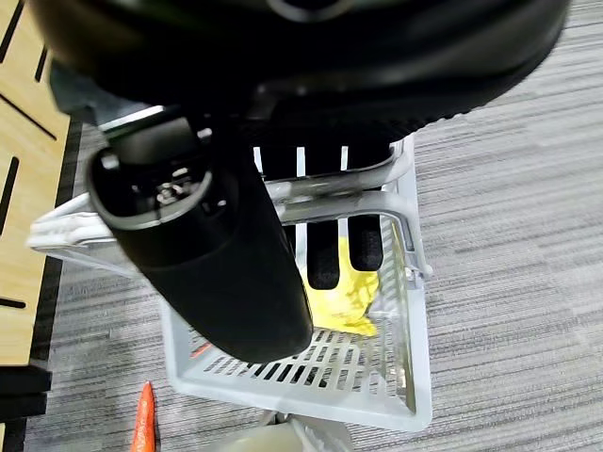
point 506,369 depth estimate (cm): 55.4
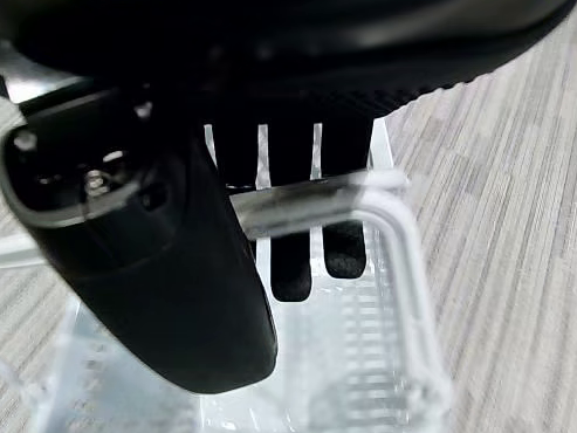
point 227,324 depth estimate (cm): 7.7
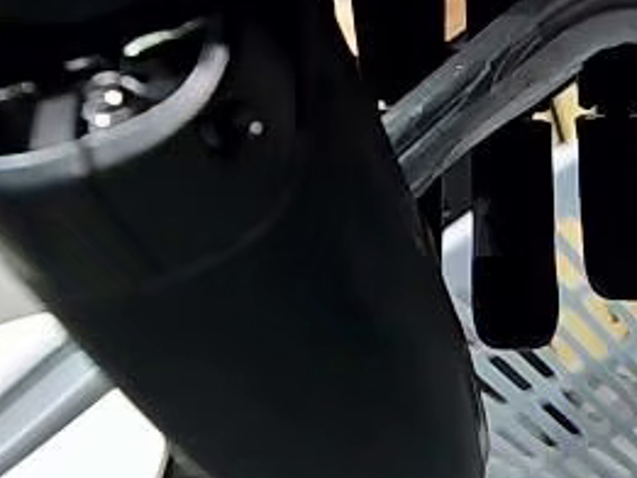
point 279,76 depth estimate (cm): 5.8
